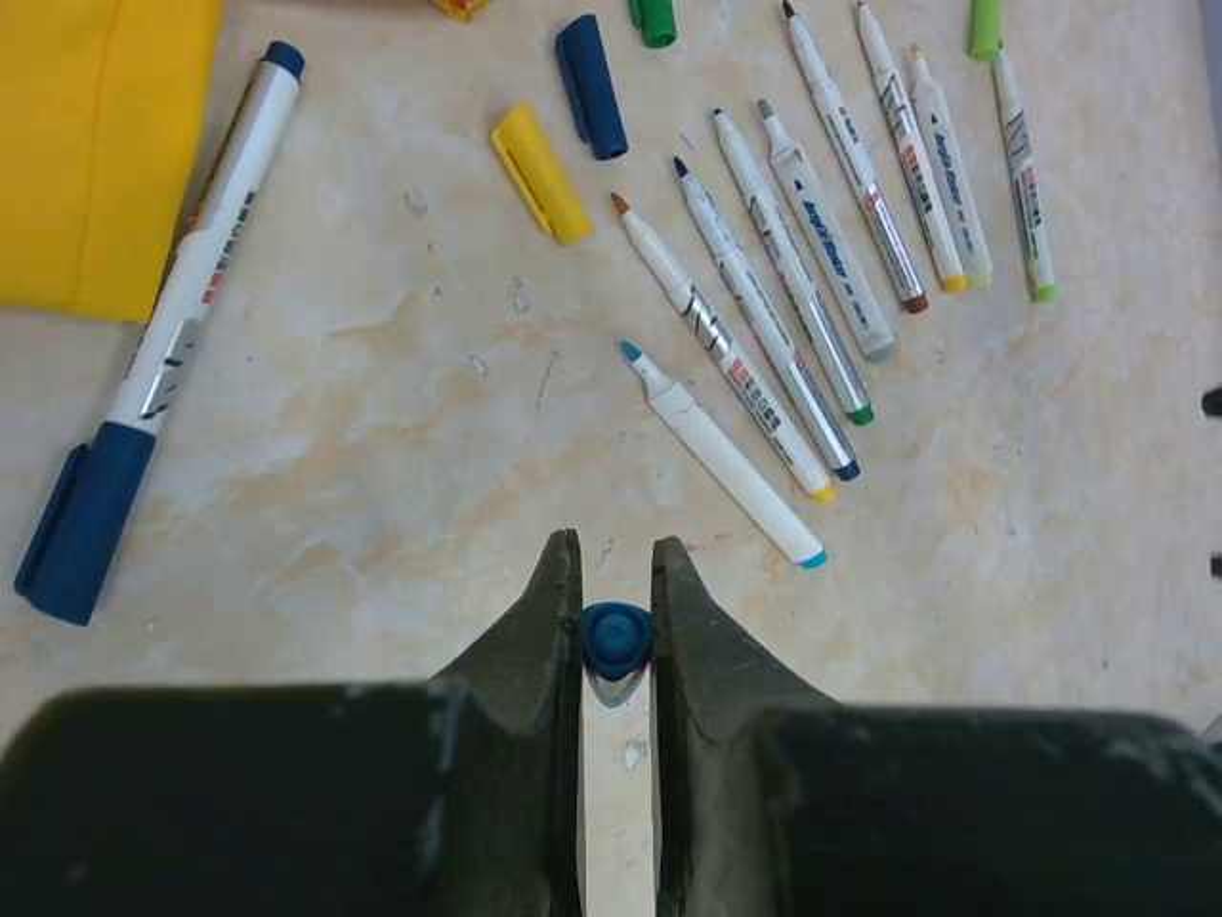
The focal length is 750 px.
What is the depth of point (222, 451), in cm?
17.6
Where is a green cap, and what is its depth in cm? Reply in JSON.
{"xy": [663, 27], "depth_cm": 24.6}
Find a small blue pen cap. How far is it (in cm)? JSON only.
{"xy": [579, 46], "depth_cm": 22.6}
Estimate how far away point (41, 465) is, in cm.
15.6
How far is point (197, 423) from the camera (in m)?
0.17
